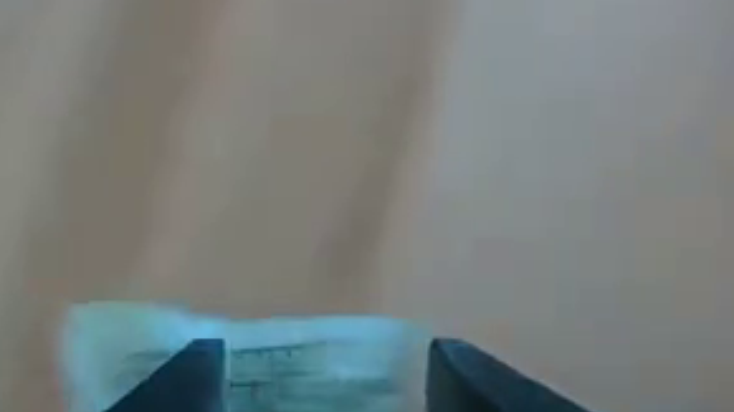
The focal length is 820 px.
> How far back from the lens is the spot at pixel (687, 299)?
11.6 cm
> I'm trying to tell which is farther from the camera, the spot at pixel (578, 357) or the spot at pixel (44, 289).
the spot at pixel (44, 289)
> the camera and the spot at pixel (682, 299) more than 5 cm apart?
yes
> Estimate the camera's range to the spot at pixel (54, 72).
16.6 cm
> Measure the straight-line distance from the spot at pixel (74, 231) to the spot at pixel (578, 357).
8.9 cm
> What is the Euclidean distance between the spot at pixel (687, 299) and the spot at pixel (44, 289)?
10.4 cm
> How far is the spot at pixel (74, 231) from me, looking through this camera?
14.7 cm
> how far away is the spot at pixel (563, 145) from the camera in this shot
13.1 cm
